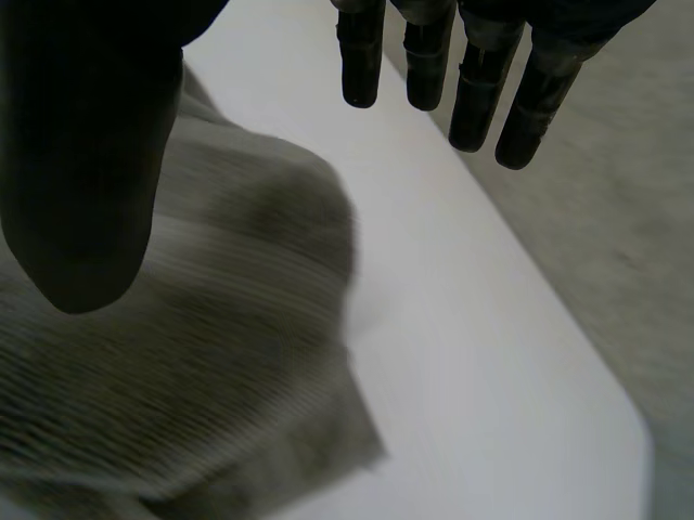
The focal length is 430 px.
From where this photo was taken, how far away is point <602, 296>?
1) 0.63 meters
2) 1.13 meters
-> 1)
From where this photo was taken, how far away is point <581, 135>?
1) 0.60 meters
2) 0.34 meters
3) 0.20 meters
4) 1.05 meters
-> 1)
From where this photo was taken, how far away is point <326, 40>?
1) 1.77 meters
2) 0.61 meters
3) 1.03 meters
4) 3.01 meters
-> 2)
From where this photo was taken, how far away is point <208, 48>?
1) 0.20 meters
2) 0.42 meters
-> 2)
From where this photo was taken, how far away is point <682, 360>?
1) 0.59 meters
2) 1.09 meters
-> 1)
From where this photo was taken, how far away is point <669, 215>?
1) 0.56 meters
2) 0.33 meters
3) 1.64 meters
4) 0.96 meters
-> 1)
